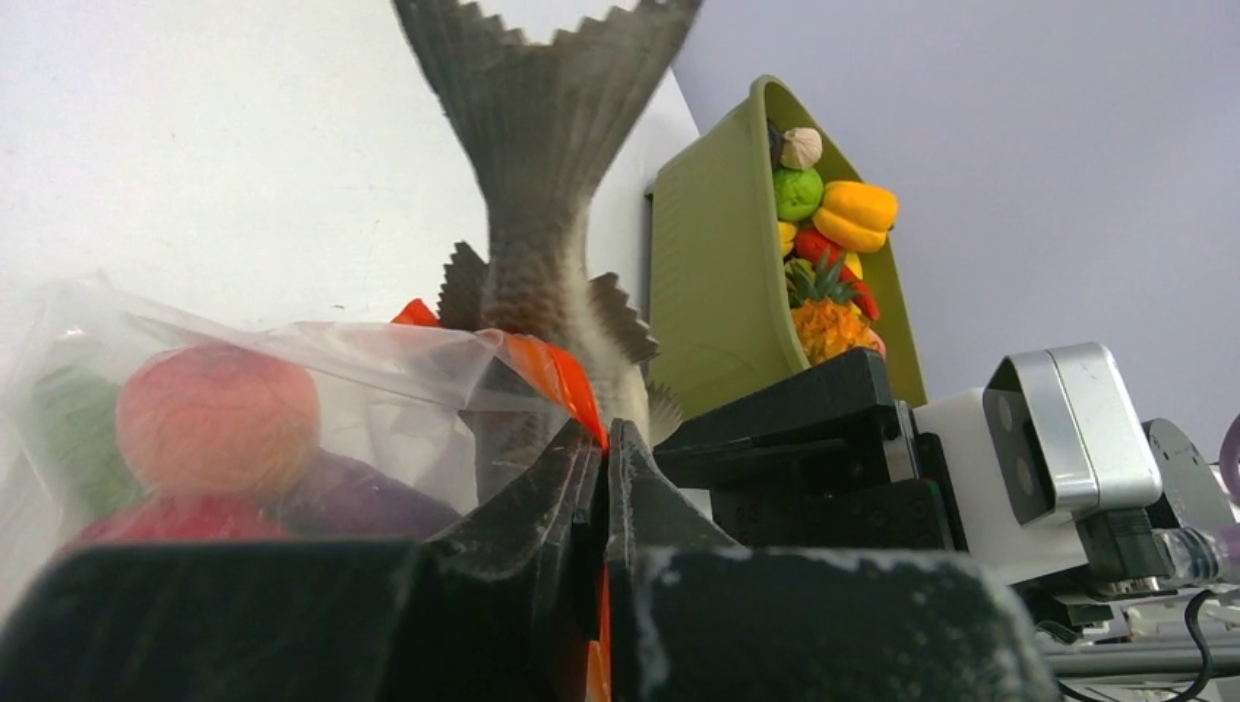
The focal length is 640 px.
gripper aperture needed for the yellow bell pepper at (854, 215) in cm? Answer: 7.5 centimeters, roughly.
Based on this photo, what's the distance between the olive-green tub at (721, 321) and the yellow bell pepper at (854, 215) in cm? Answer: Around 27.9 centimeters, point to point.
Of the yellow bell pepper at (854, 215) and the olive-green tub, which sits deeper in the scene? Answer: The more distant is the yellow bell pepper.
